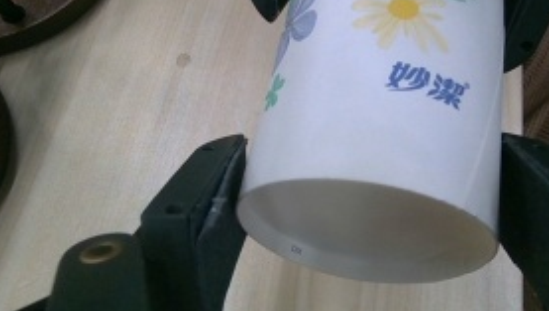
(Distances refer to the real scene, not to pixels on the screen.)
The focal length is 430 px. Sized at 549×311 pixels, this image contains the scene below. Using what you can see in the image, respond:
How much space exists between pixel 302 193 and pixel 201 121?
117 millimetres

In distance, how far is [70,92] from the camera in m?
0.183

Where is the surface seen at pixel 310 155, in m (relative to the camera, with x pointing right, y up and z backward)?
(0.006, 0.000, -0.066)

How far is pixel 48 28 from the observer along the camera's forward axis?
186 millimetres

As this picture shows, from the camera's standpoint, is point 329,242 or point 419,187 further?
point 329,242

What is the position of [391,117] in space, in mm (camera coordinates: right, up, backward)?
(18, 6, -64)

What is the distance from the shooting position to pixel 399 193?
0.202 ft

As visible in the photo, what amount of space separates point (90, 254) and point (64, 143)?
124 mm

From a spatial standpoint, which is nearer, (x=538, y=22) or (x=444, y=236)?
(x=444, y=236)

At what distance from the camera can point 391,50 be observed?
68 mm

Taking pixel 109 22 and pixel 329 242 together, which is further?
pixel 109 22

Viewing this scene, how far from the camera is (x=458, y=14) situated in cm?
7.2

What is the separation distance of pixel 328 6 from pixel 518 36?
5.8 centimetres

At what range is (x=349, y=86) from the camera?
0.220 ft

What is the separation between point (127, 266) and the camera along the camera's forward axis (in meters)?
0.062

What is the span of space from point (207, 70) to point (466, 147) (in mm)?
139

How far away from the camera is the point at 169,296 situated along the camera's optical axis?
71mm

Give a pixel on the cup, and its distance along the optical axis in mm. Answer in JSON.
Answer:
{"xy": [385, 78], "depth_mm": 66}
